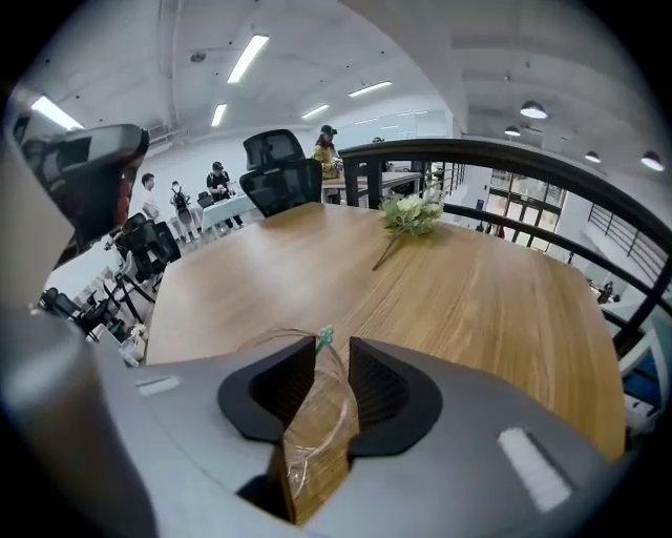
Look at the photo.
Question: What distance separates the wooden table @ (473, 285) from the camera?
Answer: The camera is 0.240 meters from the wooden table @ (473, 285).

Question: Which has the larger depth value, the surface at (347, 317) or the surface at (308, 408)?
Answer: It would be the surface at (347, 317).

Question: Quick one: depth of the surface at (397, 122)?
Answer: Around 3.483 meters.

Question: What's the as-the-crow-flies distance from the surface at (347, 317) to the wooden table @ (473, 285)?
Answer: Straight line: 0.241 meters.

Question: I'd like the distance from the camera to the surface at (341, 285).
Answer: 0.293 meters, roughly.

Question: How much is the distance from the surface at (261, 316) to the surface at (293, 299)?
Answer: ~0.062 meters

